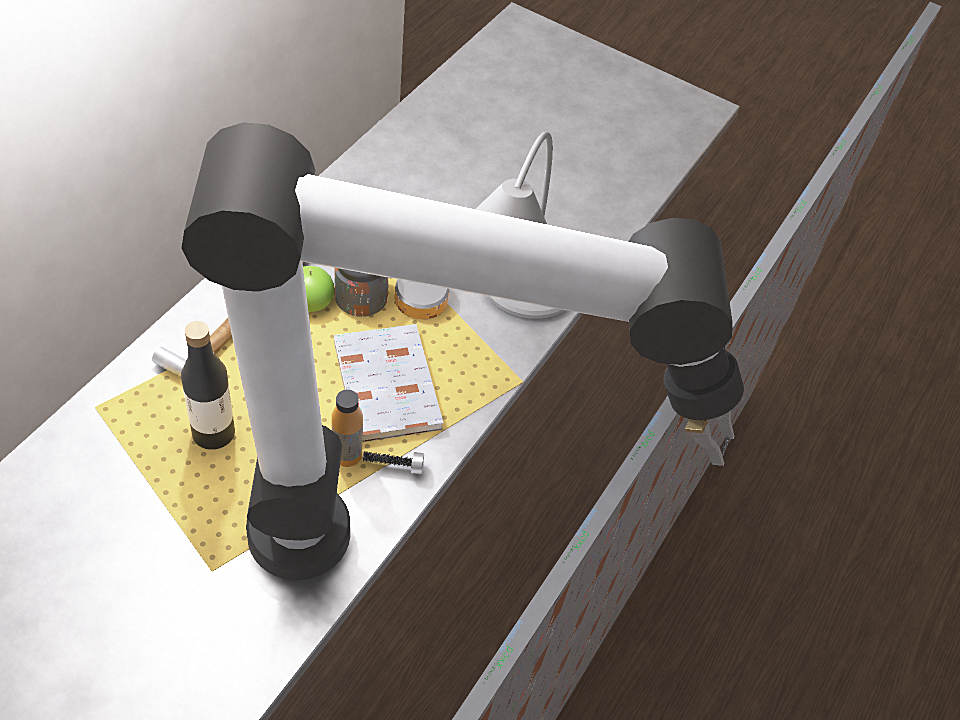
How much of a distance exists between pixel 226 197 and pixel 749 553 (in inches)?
70.16

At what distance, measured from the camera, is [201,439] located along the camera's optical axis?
61.57 inches

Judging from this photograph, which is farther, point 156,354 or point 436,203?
point 156,354

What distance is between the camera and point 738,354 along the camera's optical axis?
65.99 inches

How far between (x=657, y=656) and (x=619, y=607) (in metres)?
0.157

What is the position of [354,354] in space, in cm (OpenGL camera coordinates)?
(-18.8, 0.8, -168.4)

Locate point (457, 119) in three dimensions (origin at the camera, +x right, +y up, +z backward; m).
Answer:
(-0.041, 0.441, -2.061)

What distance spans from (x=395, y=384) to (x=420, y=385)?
0.037 metres

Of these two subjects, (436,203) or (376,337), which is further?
(376,337)

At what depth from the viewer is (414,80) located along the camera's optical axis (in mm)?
3313

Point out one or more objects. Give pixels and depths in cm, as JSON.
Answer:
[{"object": "bottle", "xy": [206, 390], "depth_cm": 147.2}, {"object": "can", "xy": [420, 299], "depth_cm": 174.0}]

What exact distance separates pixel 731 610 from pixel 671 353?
1351 millimetres

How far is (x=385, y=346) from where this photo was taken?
1.699m

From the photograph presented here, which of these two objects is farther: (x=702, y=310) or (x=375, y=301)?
(x=375, y=301)

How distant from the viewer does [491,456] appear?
99.92 inches

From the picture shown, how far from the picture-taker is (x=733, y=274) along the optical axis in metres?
2.956

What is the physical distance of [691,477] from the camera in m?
2.192

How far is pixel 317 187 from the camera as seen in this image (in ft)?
3.335
